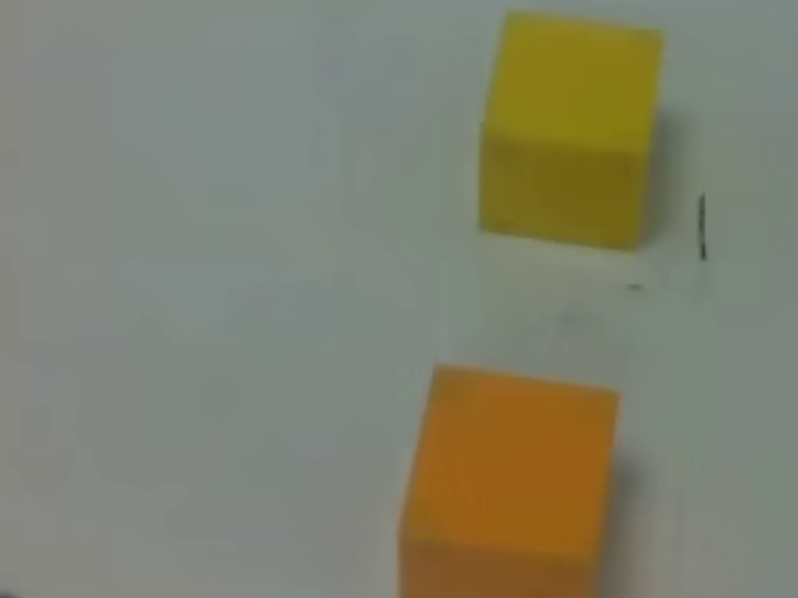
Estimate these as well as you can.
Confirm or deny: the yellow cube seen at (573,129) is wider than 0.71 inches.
Yes.
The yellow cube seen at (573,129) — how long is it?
2.2 inches.
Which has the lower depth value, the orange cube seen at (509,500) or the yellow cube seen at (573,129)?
The orange cube.
